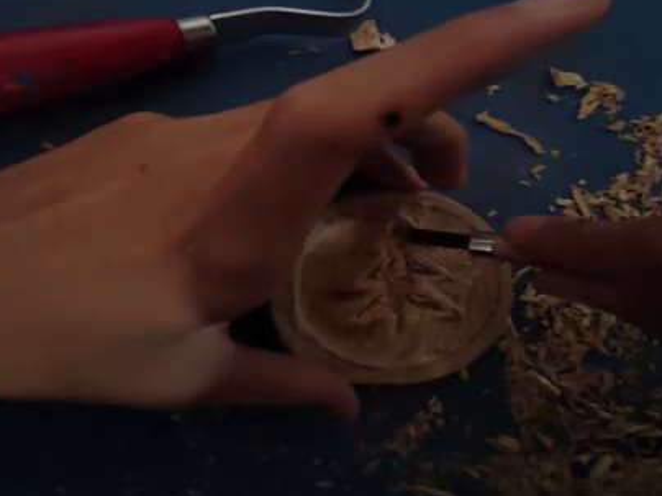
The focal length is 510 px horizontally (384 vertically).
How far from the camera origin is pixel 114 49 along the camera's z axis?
11.8 cm

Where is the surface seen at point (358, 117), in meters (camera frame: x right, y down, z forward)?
(0.004, -0.024, 0.068)

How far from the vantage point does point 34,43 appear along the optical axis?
0.11m

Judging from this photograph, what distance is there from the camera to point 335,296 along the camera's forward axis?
0.560ft

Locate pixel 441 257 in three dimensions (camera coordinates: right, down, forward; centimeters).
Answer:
(3.4, 0.3, 16.7)

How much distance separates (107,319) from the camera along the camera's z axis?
0.332ft

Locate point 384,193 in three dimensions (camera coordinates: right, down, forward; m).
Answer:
(0.016, -0.022, 0.155)

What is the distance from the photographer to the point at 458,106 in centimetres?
17.2

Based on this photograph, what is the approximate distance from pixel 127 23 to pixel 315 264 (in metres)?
0.11

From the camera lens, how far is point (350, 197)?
0.15 meters

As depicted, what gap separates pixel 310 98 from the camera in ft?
0.23

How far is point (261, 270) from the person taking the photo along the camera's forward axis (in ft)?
0.31

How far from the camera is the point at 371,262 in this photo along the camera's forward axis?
0.532 ft
